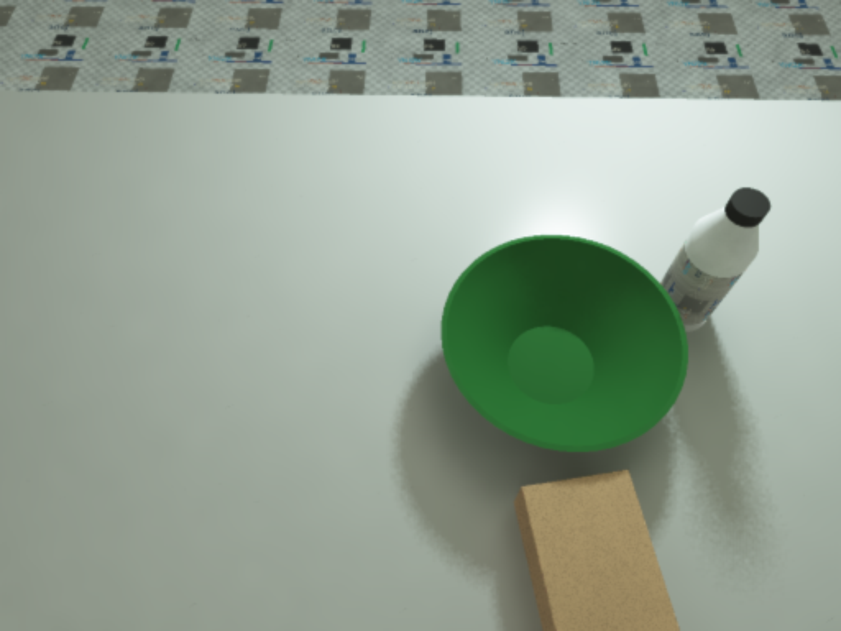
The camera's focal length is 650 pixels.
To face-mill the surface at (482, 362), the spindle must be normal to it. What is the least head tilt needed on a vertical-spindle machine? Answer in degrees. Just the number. 44
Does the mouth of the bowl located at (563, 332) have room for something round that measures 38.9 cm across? No.
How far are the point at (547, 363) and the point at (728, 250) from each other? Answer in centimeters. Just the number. 18.4
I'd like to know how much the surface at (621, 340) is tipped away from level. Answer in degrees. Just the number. 44
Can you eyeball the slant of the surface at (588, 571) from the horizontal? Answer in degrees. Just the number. 0
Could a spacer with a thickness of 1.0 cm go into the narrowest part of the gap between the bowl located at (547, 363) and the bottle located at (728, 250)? Yes.
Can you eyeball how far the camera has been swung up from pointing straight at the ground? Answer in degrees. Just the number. 30
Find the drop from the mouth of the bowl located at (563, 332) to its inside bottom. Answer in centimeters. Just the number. 6.2
